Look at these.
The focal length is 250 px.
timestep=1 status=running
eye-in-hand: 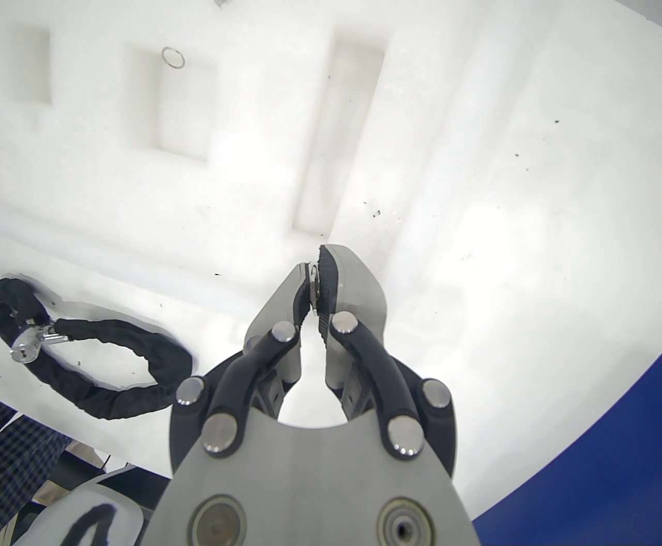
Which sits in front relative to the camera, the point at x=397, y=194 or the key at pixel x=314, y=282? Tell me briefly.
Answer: Going with the key at pixel x=314, y=282.
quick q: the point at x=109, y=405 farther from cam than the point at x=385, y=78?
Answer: Yes.
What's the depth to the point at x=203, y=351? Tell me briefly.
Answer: Roughly 226 millimeters from the viewpoint.
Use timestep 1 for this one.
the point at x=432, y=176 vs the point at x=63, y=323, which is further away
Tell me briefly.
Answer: The point at x=63, y=323 is the farther one.
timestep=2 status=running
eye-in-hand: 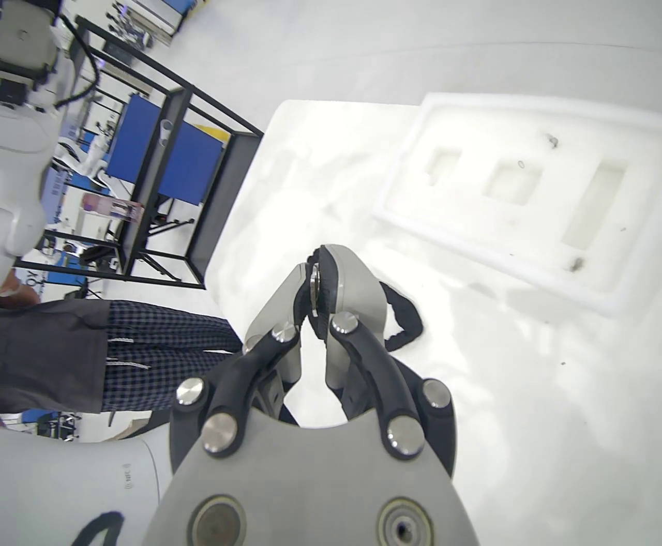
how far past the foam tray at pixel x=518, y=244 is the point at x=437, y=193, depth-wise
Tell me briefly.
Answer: 70 millimeters behind.
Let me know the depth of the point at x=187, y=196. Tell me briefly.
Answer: Around 1875 millimeters.
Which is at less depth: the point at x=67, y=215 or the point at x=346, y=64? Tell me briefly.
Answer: the point at x=346, y=64
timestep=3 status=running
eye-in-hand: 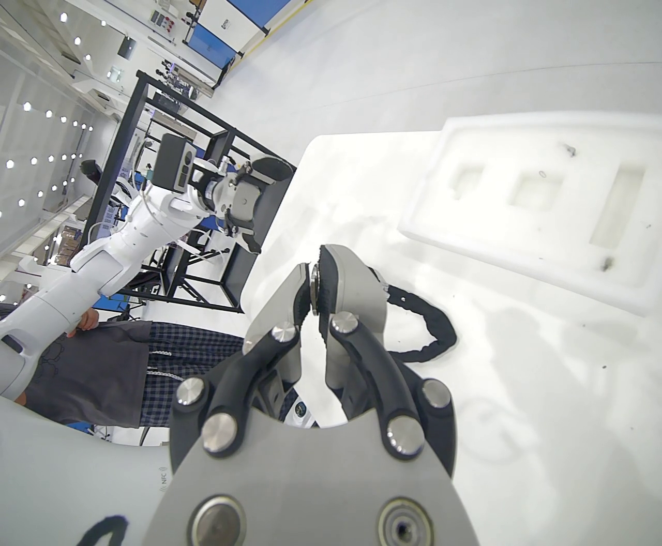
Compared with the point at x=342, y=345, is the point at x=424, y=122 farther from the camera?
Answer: Yes.
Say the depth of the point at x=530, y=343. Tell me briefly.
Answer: The point at x=530, y=343 sits about 283 millimeters away.
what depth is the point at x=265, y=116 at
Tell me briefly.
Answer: Maybe 2670 millimeters.
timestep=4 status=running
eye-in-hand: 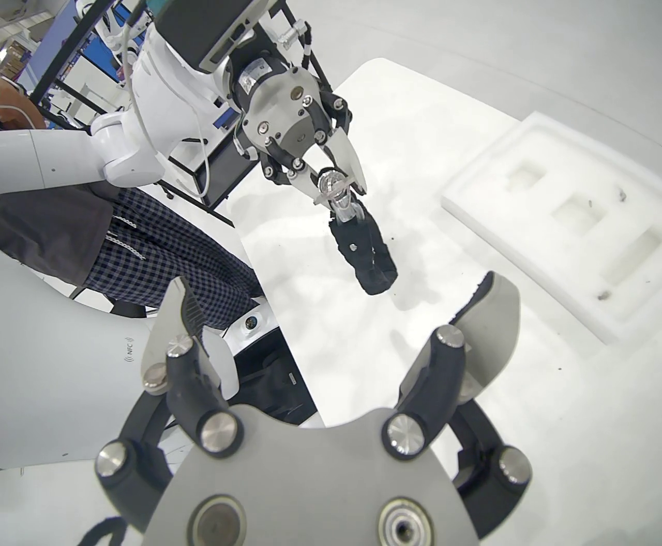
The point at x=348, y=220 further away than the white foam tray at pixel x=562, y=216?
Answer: No.
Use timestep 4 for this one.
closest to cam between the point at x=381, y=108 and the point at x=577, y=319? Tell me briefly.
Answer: the point at x=577, y=319
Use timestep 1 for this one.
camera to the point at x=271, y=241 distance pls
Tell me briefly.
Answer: Its depth is about 173 millimeters.
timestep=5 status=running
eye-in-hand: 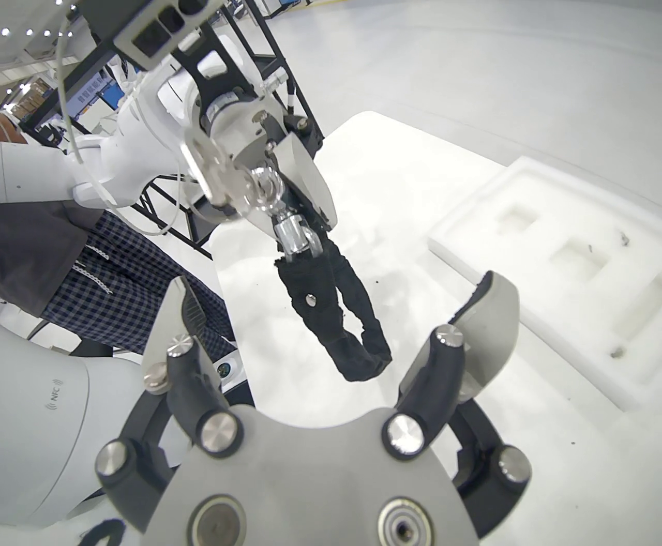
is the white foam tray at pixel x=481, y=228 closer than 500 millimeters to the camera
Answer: Yes.
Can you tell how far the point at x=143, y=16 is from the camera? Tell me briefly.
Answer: About 107 millimeters.
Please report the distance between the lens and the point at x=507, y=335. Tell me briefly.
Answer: Around 79 millimeters.
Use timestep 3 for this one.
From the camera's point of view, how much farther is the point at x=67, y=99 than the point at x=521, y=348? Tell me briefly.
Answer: Estimated 4149 millimeters.
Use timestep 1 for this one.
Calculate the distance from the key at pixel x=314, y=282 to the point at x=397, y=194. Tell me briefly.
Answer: The distance is about 78 millimeters.
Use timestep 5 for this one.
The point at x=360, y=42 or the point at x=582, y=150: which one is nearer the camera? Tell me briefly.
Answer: The point at x=582, y=150 is closer to the camera.
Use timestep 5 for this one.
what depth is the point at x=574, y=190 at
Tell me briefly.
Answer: Estimated at 318 millimeters.
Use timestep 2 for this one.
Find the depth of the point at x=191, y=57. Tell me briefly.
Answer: The depth is 3327 millimeters.
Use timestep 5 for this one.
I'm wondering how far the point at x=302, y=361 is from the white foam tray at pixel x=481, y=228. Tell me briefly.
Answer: Close to 357 millimeters.
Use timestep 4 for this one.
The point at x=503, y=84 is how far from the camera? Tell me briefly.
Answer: 1031 millimeters, roughly.
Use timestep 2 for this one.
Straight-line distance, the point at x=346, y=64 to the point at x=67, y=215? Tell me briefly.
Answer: Roughly 4603 millimeters.
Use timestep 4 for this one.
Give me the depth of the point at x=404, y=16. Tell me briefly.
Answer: Somewhere near 1444 millimeters.
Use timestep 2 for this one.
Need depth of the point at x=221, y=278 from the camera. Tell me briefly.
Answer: It's about 744 millimeters away.
